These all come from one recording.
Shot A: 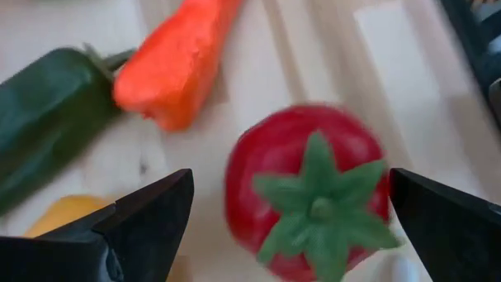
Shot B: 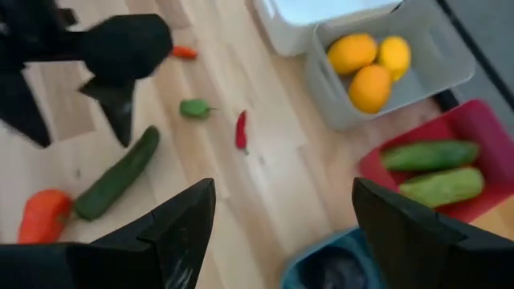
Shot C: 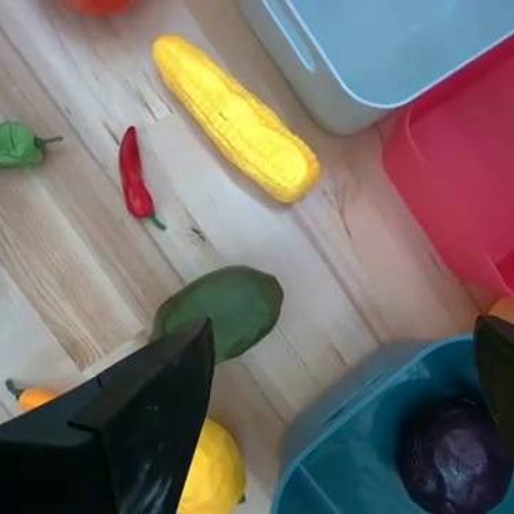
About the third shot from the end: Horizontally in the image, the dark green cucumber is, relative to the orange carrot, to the left.
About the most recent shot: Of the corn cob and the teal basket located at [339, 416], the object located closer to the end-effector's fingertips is the teal basket.
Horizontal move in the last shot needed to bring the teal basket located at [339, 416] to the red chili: left.
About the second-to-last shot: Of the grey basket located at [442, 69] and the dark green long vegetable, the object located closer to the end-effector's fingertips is the dark green long vegetable.
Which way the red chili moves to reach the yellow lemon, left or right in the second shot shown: right.
